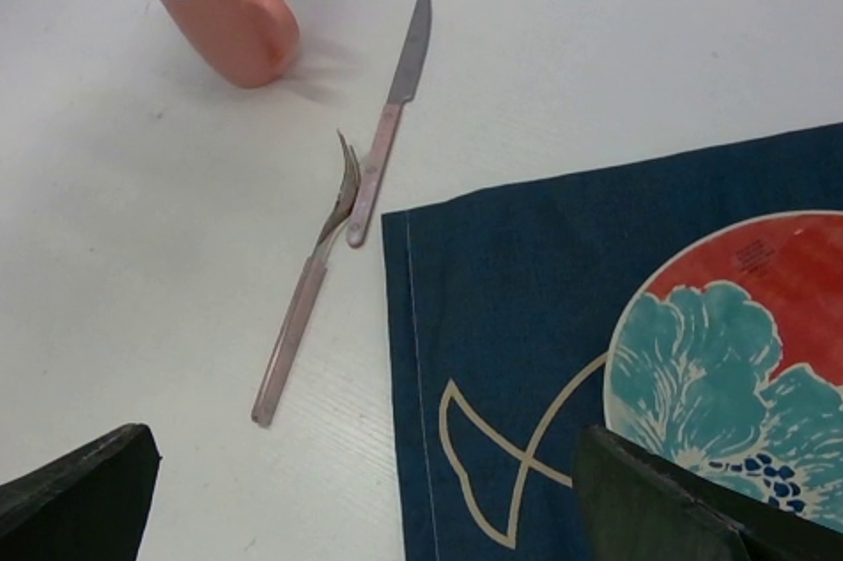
Question: Which answer, right or left, is the mistaken side of the gripper where the pinkish handle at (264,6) sits in the camera view?
Options: left | right
Answer: right

Question: Suppose the robot wants the pinkish handle dead centre in its view. Should it rotate the camera left or right?
Options: right | left
Answer: left

